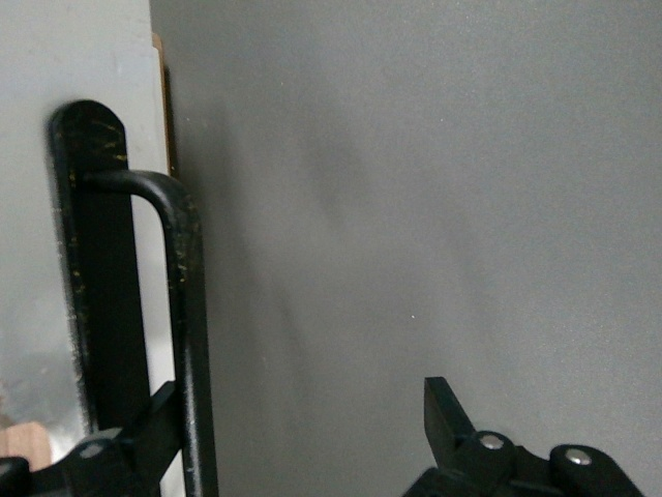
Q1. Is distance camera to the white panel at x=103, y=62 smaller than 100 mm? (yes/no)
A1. no

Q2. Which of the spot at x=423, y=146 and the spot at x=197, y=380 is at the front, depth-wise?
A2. the spot at x=197, y=380

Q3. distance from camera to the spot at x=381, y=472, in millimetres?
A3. approx. 306 mm

